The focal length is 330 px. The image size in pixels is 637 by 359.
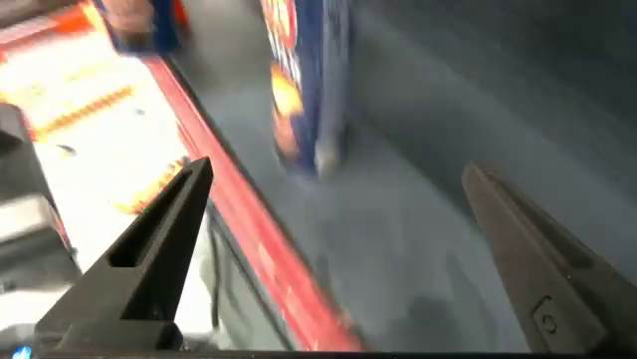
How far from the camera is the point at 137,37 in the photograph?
0.300m
